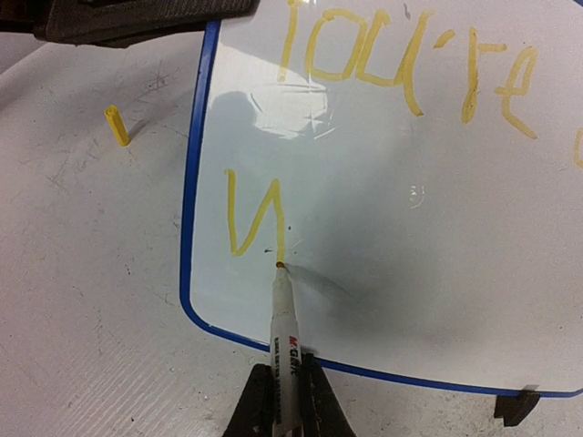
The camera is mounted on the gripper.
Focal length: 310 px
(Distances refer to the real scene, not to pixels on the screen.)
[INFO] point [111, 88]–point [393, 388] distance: 40.8 centimeters.
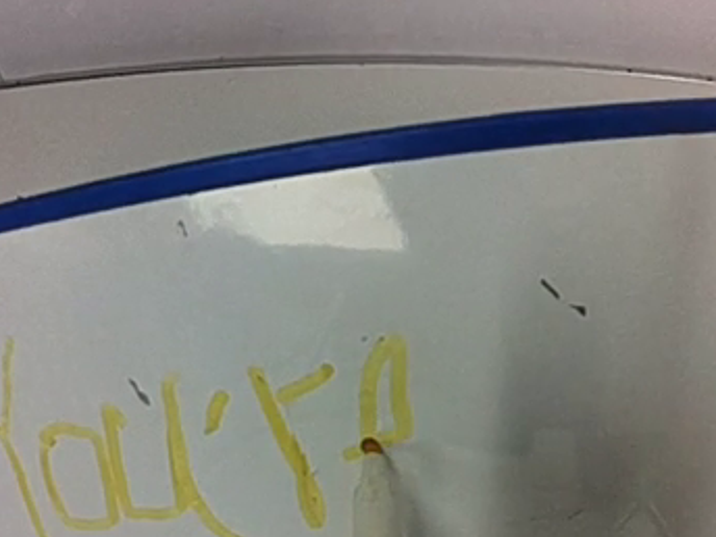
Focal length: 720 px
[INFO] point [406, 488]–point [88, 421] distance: 6.9 centimeters.
